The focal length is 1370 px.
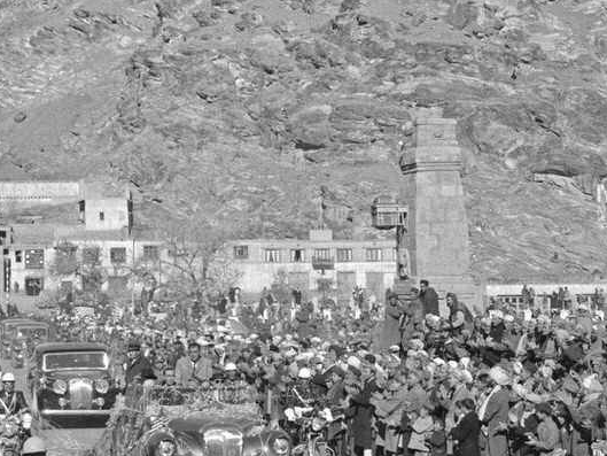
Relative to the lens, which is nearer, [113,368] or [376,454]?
[376,454]

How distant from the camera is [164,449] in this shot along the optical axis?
15.7 meters

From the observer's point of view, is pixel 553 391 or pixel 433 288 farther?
pixel 433 288

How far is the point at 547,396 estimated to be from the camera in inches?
602

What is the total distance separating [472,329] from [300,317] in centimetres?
2338

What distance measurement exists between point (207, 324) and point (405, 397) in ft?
109

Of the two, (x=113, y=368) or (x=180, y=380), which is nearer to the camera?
(x=180, y=380)

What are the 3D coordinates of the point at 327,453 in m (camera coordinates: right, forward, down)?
(0.34, 20.00, 3.25)

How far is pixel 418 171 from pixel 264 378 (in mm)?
4802

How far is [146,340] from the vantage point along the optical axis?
39662mm

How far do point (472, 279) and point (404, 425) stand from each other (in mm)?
8531

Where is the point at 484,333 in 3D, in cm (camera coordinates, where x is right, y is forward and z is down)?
(279, 2163, 164)

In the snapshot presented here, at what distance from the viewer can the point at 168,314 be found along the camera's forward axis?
214ft

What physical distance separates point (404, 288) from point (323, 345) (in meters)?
4.47

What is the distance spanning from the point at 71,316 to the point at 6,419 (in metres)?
43.4

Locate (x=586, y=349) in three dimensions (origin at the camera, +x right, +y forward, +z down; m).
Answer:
(3.94, 19.60, 1.70)

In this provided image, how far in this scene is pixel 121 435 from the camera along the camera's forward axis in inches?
710

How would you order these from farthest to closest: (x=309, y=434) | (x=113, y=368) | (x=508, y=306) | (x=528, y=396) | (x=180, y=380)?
(x=508, y=306), (x=113, y=368), (x=180, y=380), (x=309, y=434), (x=528, y=396)

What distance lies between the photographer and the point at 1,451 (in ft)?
56.8

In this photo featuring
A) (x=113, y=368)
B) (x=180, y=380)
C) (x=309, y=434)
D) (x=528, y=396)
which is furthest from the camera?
(x=113, y=368)

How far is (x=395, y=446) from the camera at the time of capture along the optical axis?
19159 mm

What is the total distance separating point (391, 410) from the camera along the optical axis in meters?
19.1

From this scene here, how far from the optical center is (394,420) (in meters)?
19.0
